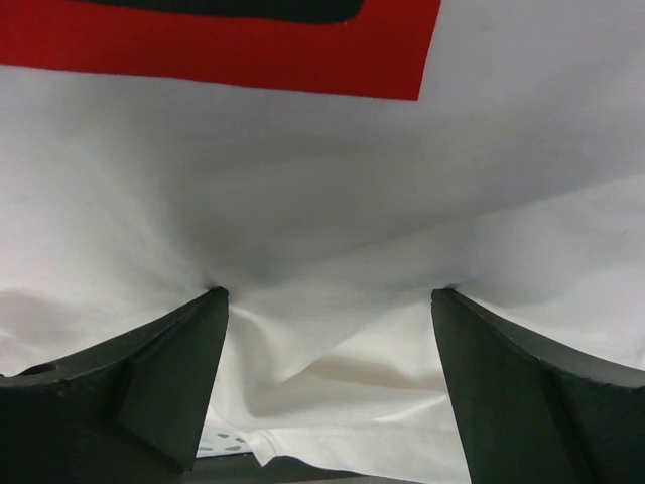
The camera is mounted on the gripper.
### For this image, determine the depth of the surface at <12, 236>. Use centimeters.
12.6

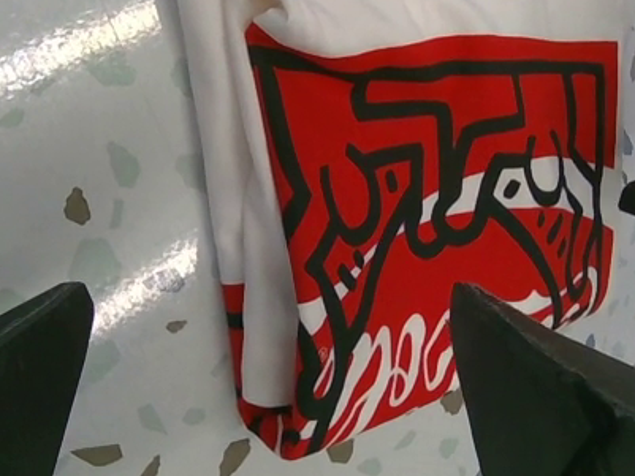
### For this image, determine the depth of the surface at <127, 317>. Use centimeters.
22.2

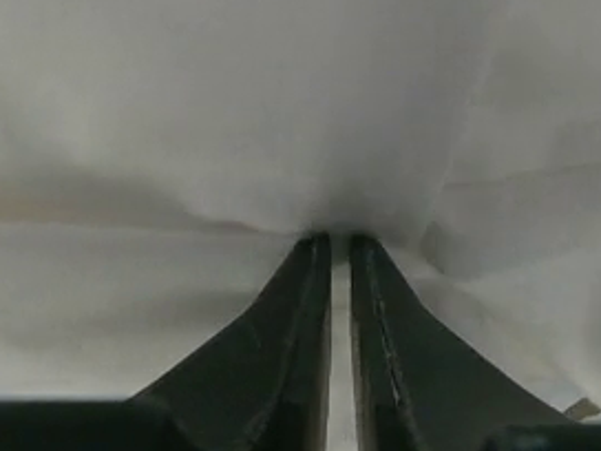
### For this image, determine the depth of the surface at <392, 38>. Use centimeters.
11.6

